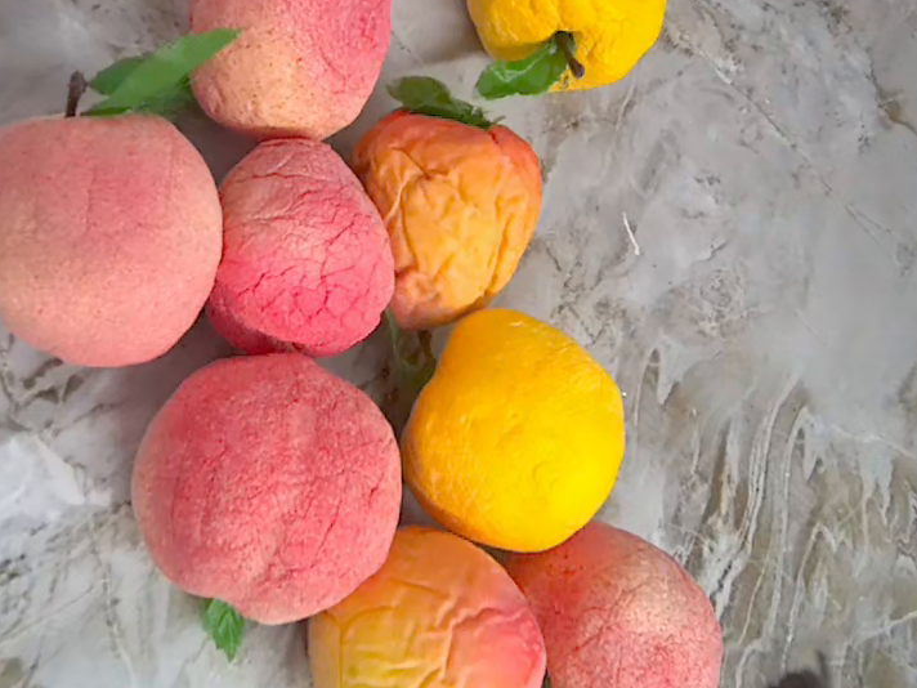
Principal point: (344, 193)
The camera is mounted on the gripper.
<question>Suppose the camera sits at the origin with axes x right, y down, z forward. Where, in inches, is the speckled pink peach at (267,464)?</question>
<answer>(-0.7, 2.2, 8.8)</answer>
